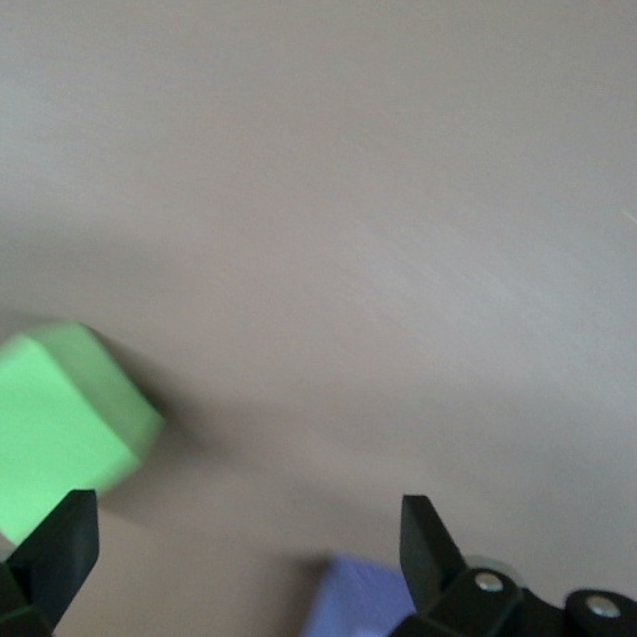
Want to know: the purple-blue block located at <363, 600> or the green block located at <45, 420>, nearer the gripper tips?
The green block
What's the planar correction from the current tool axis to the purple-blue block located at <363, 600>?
Right: 1.9 inches, down: 2.8 inches
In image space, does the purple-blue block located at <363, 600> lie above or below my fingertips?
Below
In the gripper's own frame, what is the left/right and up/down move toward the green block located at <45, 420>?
Left: 3.0 inches, up: 1.0 inches
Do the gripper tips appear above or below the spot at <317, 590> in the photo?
Above
